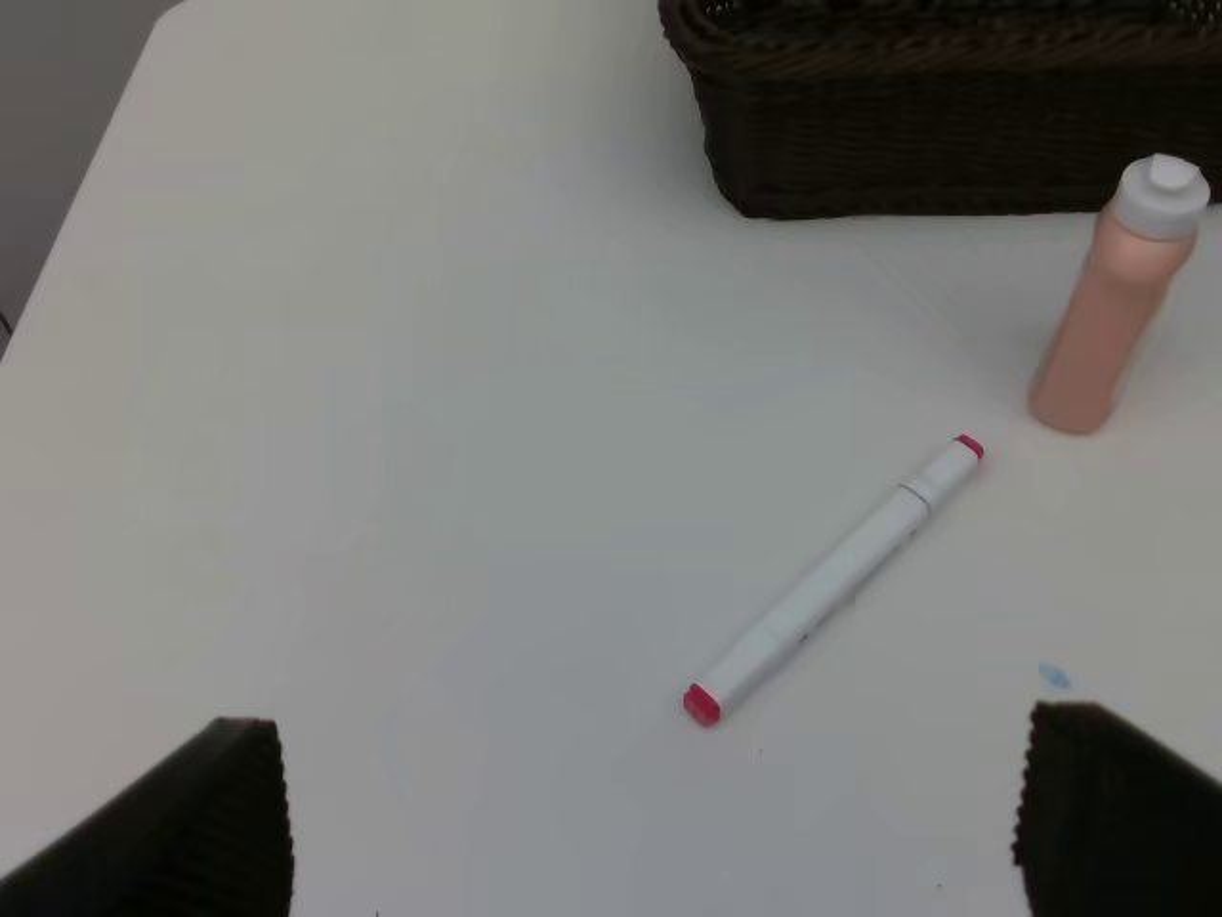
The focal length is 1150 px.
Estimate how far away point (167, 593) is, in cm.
40.4
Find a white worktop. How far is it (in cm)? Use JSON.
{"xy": [384, 383], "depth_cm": 46.2}
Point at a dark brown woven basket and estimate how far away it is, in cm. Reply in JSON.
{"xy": [917, 115], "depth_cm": 44.8}
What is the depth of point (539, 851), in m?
0.343
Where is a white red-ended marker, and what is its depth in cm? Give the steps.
Pixel: (839, 579)
Endpoints: (817, 561), (850, 596)
Apparent size = sqrt((850 - 817)^2 + (596 - 561)^2) = 48 px
Actual size: about 1.6 cm
Distance = focal length * actual size / apparent size = 1150 * 1.6 / 48 = 38.3 cm
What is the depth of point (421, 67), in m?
0.598
